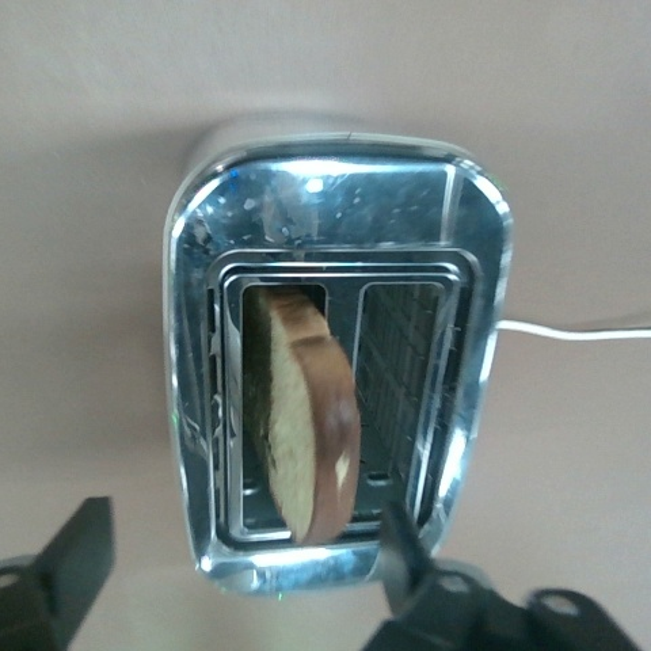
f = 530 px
Your fingertips get to the toaster at (x=330, y=190) if you move the hand 2.9 centimeters to the right, 10.8 centimeters up and 5.6 centimeters forward.
The approach depth from the fingertips to the bread at (x=301, y=408) is about 4.9 centimeters.
Centering the claw on the bread at (x=301, y=408) means moving it 1.8 centimeters to the right and 2.2 centimeters up.
